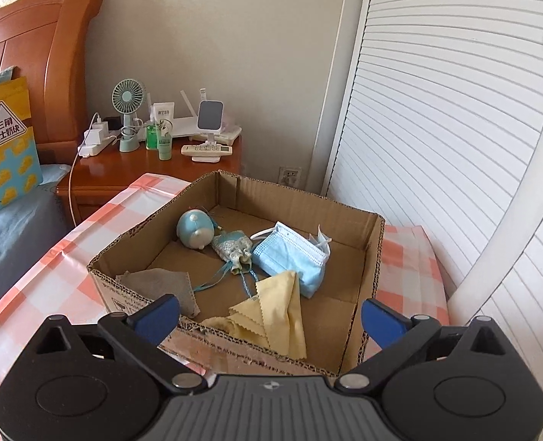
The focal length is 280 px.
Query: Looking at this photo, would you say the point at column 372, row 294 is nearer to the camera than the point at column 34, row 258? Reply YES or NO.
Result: YES
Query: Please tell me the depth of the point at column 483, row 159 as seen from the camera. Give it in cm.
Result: 33.2 centimetres
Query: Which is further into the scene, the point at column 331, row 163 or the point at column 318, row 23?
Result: The point at column 331, row 163
